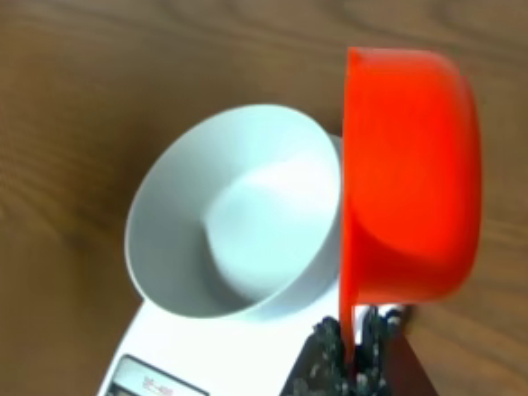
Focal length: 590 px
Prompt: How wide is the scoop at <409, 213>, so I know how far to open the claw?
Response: approximately 2.2 cm

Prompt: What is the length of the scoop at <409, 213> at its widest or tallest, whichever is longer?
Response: approximately 4.4 cm

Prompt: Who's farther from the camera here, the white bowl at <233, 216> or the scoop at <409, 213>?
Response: the white bowl

